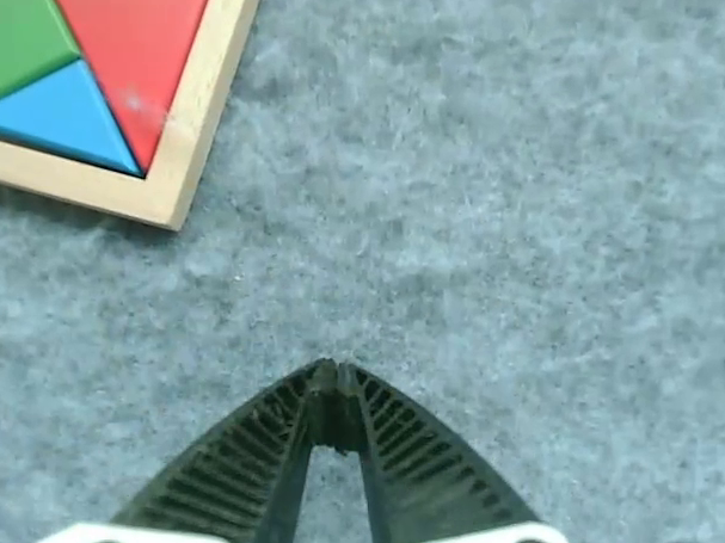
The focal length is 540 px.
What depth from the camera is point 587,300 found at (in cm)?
13.4

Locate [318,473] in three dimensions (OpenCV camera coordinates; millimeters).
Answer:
(-11, 49, 131)

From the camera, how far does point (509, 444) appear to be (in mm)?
130

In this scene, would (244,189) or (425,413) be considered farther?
(244,189)

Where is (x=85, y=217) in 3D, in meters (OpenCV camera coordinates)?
(-0.073, -0.014, 0.143)

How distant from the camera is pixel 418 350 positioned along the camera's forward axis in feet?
0.439

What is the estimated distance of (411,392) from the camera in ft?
0.436

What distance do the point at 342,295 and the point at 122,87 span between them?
7.7 cm

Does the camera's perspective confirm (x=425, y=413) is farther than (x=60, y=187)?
No

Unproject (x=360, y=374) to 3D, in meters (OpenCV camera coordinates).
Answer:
(-0.001, 0.023, 0.120)

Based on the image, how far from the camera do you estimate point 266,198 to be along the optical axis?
0.142 meters

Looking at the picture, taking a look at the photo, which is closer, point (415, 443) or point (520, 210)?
point (415, 443)

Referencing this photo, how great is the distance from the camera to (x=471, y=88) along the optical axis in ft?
0.471

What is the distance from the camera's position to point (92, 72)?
0.139 metres

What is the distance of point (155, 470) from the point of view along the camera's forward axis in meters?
0.133

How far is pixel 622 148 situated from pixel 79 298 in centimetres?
14.5

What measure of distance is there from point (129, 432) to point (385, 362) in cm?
6.5

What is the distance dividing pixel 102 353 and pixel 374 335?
0.225 feet

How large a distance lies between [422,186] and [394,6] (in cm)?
5.2

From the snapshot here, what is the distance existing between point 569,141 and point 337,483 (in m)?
0.105

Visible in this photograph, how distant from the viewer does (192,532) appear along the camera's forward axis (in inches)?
2.99
